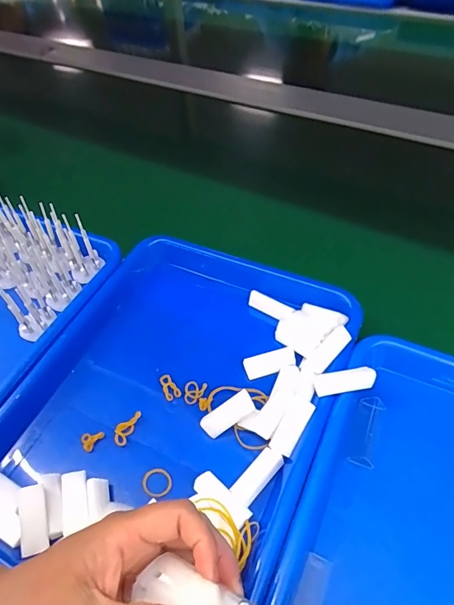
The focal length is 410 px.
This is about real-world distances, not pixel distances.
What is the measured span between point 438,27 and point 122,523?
117.5 centimetres

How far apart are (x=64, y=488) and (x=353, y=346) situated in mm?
265

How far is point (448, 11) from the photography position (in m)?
0.93

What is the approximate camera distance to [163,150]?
1.20m

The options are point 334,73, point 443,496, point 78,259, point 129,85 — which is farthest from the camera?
point 334,73

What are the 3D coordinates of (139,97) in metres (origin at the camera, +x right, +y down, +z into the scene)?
(-0.197, -0.460, 0.920)

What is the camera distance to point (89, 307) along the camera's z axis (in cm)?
39.9

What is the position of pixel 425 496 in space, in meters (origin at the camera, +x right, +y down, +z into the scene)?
(0.150, 0.147, 0.312)

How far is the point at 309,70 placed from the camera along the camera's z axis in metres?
1.49

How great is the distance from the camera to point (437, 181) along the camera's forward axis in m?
1.45

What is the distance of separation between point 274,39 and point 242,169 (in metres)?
0.39

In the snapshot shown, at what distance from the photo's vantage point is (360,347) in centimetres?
36.3

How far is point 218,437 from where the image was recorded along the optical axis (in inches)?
13.34

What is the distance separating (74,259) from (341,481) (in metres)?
0.34

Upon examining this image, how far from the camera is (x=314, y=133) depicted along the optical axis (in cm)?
136.4

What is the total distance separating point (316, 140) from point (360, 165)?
0.649ft

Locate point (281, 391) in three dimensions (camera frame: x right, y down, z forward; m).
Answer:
(0.045, 0.074, 0.339)

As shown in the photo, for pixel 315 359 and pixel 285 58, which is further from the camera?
pixel 285 58

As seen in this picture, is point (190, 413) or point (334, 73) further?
point (334, 73)

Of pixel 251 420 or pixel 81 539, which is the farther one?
pixel 251 420

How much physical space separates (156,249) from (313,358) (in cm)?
20.7

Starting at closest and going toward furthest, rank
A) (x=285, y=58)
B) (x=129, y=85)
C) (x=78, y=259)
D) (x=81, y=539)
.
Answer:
(x=81, y=539) → (x=78, y=259) → (x=129, y=85) → (x=285, y=58)

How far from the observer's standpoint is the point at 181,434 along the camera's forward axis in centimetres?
34.3
